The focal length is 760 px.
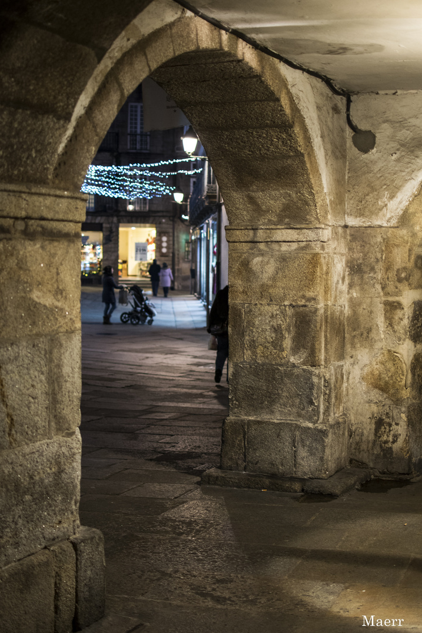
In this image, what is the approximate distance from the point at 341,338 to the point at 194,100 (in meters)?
2.00

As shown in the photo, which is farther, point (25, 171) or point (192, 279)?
point (192, 279)

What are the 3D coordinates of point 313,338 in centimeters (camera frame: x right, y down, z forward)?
(69, 15, 509)

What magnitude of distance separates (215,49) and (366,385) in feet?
8.99

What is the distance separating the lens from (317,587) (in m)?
3.49

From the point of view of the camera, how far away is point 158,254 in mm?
35498

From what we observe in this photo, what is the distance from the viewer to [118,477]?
5309 millimetres

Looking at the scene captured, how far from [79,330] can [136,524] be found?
1626mm

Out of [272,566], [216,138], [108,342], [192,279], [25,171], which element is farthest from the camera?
[192,279]

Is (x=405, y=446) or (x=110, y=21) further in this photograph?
(x=405, y=446)

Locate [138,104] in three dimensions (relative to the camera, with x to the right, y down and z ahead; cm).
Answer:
(-340, -986, 3543)

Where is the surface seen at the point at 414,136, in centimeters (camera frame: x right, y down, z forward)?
(141, -124, 528)

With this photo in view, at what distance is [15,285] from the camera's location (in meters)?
2.78

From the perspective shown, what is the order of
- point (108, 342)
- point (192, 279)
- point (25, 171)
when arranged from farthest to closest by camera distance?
1. point (192, 279)
2. point (108, 342)
3. point (25, 171)

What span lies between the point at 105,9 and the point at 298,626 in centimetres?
251

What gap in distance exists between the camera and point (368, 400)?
18.2ft

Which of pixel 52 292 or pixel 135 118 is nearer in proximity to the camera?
pixel 52 292

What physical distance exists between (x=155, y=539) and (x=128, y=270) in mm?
33240

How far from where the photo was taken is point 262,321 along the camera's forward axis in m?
5.26

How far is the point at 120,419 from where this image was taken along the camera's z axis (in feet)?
23.8

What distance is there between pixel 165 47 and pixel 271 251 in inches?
82.2

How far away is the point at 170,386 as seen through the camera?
9.02m

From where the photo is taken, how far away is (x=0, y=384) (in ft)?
8.98
